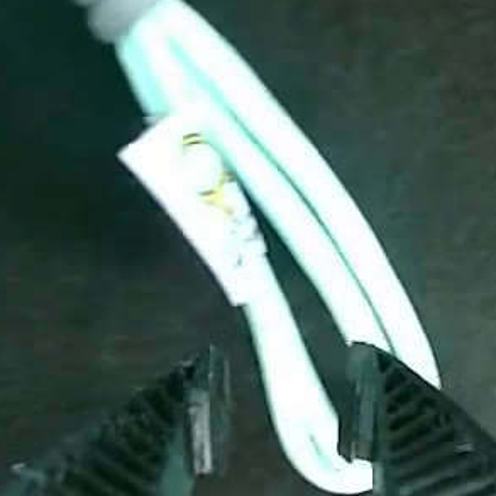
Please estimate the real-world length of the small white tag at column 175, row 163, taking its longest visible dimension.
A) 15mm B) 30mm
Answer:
B)
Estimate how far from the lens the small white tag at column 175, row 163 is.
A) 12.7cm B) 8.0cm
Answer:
A)
